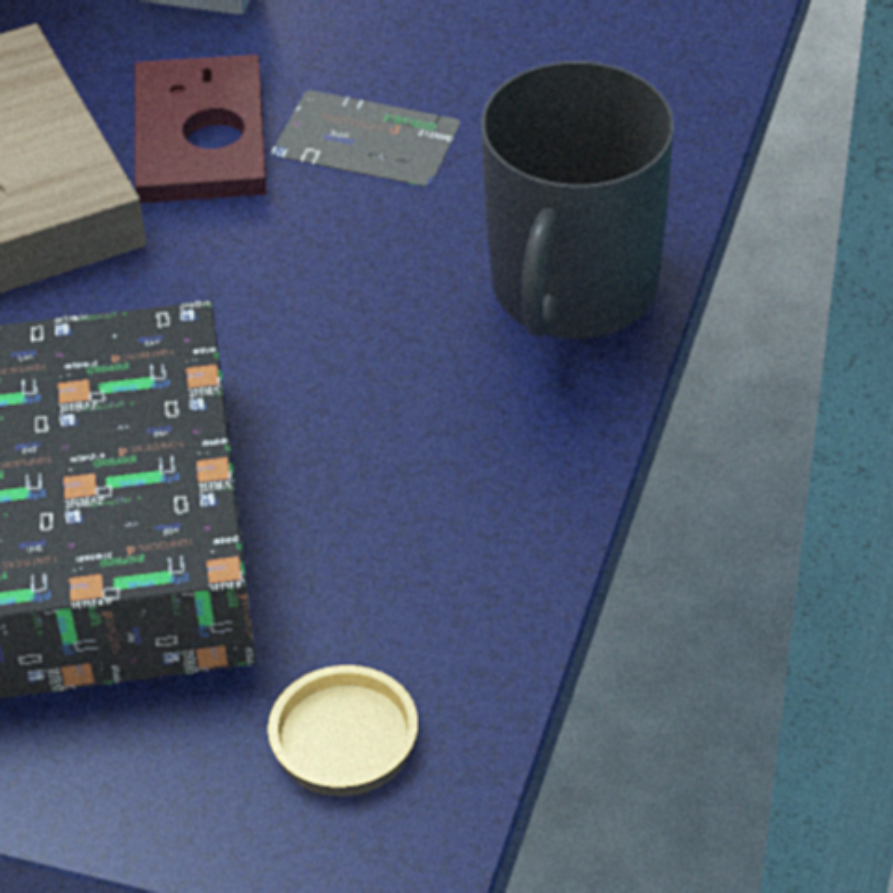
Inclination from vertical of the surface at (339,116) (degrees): 90 deg
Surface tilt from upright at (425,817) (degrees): 90 deg
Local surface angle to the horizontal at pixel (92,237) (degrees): 90 deg
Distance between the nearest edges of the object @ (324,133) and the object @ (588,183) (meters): 0.060m
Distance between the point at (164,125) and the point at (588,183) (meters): 0.226m
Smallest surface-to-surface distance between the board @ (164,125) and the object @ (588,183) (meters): 0.126m
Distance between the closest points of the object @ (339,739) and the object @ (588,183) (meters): 0.189m
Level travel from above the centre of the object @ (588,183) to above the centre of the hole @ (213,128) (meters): 0.210m
